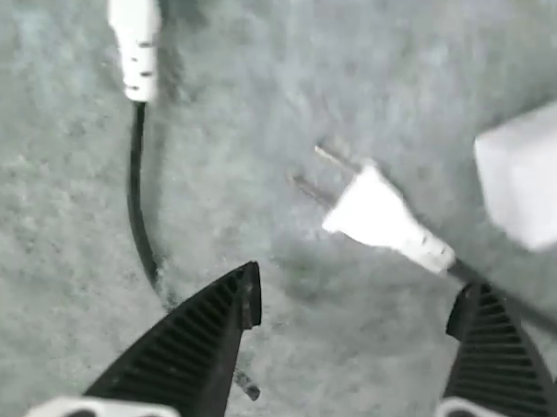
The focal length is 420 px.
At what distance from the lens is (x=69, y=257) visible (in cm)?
14.9

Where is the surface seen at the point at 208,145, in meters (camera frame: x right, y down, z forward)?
(-0.021, -0.019, 0.127)

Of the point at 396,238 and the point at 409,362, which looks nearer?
the point at 396,238

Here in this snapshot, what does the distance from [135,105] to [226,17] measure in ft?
0.118

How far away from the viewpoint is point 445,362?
171 millimetres

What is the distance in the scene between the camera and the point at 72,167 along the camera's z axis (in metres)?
0.136

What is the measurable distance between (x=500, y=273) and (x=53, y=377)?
7.07 inches

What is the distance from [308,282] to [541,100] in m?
0.092

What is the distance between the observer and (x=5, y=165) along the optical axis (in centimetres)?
13.6

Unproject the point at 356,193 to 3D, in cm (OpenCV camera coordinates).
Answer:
(2.5, -0.5, 13.3)

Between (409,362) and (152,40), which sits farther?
(409,362)

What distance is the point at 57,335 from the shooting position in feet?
0.544

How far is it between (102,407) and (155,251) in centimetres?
7.5

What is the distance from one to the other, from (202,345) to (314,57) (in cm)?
8.0

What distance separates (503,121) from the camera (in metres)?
0.124

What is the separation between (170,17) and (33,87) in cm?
4.5

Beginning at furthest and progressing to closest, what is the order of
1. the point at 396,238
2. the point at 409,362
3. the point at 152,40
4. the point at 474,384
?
1. the point at 409,362
2. the point at 396,238
3. the point at 152,40
4. the point at 474,384

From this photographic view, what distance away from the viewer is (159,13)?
110 millimetres

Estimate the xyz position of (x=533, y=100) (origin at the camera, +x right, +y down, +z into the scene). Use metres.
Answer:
(0.074, -0.031, 0.121)

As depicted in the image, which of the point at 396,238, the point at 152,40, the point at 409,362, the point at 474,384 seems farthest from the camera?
the point at 409,362

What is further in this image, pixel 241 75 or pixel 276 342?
pixel 276 342

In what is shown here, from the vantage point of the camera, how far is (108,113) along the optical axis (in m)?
0.122

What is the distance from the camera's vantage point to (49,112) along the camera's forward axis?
12.3cm
